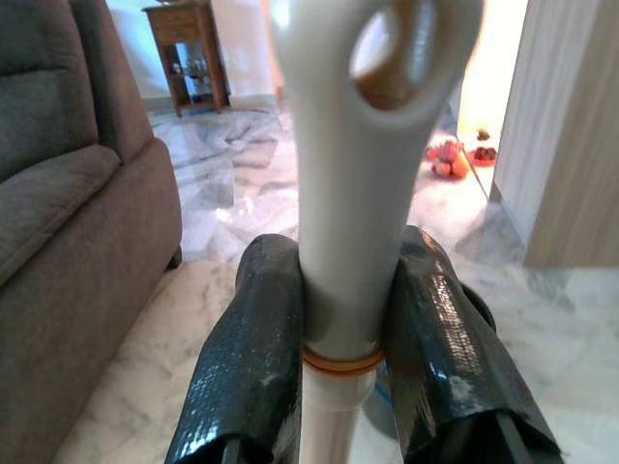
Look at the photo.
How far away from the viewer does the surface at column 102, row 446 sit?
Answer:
34.1 inches.
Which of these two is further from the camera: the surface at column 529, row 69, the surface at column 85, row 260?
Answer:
The surface at column 529, row 69.
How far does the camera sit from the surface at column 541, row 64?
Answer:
42.1 inches.
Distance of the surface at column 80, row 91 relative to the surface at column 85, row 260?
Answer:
14.9 inches.
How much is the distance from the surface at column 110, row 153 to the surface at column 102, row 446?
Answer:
26.3 inches.
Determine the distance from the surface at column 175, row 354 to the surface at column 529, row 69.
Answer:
50.8 inches.
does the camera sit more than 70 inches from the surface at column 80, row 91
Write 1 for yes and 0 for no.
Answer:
0
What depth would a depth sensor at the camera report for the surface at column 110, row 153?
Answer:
36.7 inches.
